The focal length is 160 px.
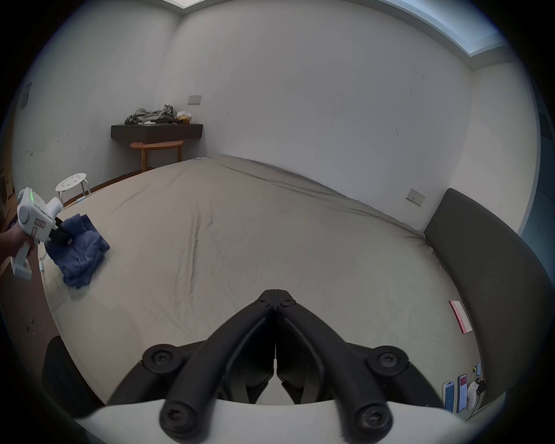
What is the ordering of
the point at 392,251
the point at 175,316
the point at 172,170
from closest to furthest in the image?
the point at 175,316, the point at 392,251, the point at 172,170

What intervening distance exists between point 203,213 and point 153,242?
0.720 feet

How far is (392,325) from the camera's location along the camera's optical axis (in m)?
0.337

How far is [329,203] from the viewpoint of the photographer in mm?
980

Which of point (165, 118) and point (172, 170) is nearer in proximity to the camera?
point (172, 170)

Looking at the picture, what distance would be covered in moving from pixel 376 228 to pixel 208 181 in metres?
0.990

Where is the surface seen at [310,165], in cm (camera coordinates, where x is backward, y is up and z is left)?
(-121.8, 44.7, -25.8)

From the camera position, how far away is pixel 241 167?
1134 mm

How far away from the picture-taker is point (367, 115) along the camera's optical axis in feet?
2.998

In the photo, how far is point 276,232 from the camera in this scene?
585 mm

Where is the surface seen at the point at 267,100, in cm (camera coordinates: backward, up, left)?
(-106.8, 96.9, 8.2)

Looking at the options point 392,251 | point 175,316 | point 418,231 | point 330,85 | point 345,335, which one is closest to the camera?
point 175,316

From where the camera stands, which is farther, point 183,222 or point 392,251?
point 392,251

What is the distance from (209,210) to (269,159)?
2.866ft

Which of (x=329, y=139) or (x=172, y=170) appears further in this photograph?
(x=329, y=139)

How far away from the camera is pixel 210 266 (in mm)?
382

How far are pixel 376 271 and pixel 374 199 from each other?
0.841 m

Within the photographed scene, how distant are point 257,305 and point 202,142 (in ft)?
5.617

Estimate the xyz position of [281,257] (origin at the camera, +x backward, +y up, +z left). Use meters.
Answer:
(-0.483, -0.107, -0.012)

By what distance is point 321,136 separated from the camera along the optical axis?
3.590 feet

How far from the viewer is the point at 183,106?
1.245 metres

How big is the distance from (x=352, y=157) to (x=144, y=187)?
4.355 feet

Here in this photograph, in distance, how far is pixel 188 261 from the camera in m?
0.373
